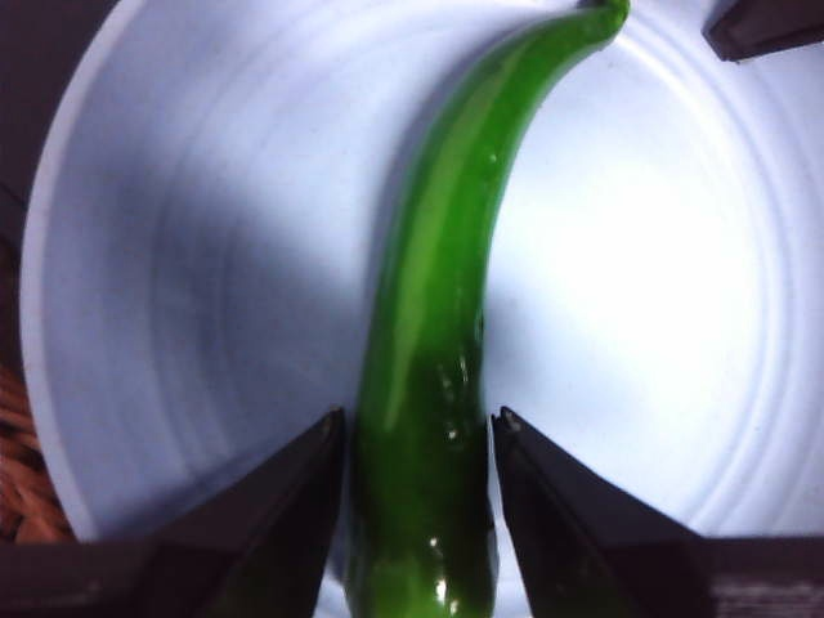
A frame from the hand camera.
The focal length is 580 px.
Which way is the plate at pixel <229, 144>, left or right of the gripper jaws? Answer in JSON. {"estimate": "left"}
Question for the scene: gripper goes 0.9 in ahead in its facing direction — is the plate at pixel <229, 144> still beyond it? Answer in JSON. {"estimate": true}
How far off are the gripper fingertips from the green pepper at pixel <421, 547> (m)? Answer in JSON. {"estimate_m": 0.020}
